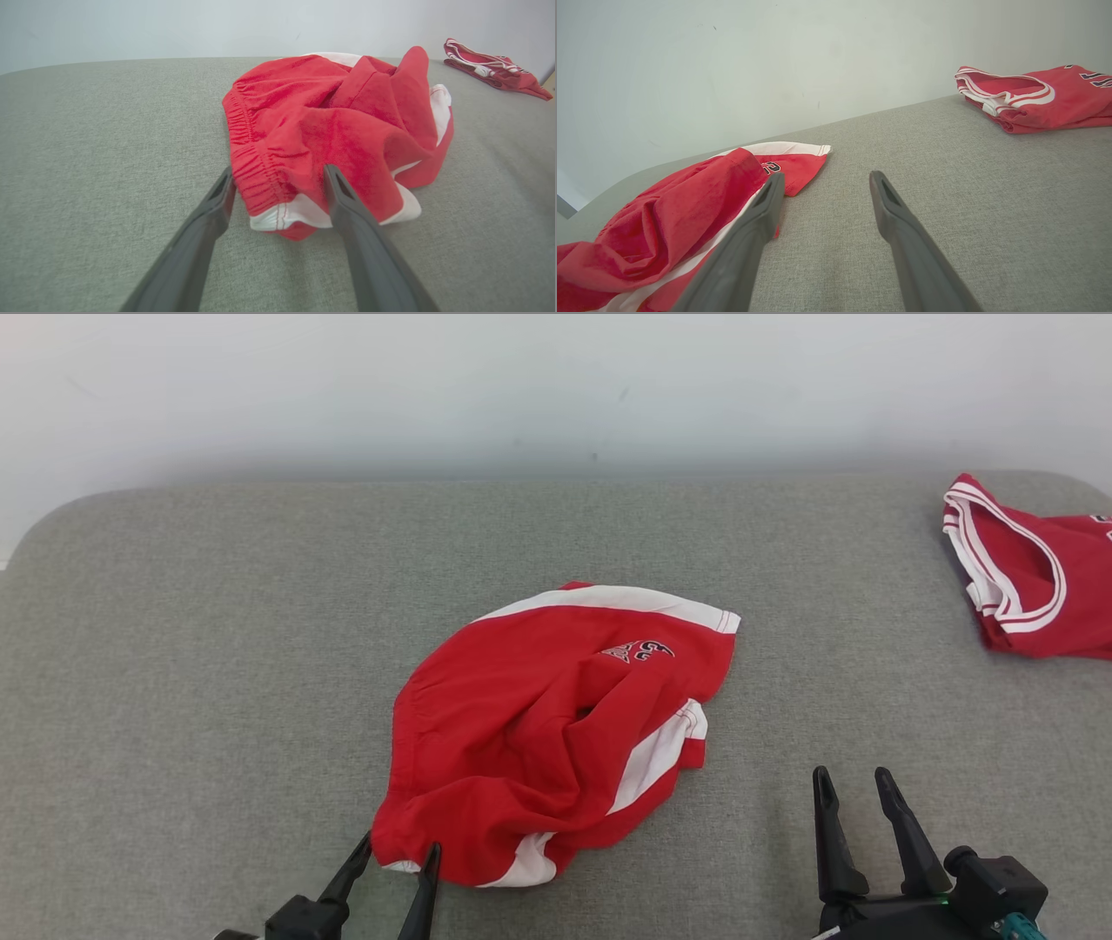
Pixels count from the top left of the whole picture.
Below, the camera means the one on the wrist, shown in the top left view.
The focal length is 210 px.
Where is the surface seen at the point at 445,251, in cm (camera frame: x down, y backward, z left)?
(7.4, -15.7, -13.0)

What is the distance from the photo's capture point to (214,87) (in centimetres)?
27.9

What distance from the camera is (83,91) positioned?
25.5cm

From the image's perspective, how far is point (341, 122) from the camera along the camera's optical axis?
14.2cm

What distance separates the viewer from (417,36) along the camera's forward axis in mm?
658

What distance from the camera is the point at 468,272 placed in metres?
0.149

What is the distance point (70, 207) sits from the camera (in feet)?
0.482

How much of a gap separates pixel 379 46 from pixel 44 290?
809 mm

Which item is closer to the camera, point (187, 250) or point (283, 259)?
point (187, 250)

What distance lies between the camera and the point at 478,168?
0.224m

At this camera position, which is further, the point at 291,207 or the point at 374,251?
the point at 291,207

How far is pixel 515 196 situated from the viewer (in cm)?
20.4

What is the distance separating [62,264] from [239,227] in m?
0.112

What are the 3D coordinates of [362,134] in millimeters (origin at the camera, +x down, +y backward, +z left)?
(-13, -134, -53)

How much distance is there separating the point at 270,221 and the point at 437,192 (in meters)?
0.174

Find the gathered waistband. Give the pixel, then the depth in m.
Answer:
[254,174], 0.108 m

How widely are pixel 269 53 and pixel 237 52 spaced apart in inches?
3.35

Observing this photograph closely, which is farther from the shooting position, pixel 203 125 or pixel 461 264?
pixel 203 125
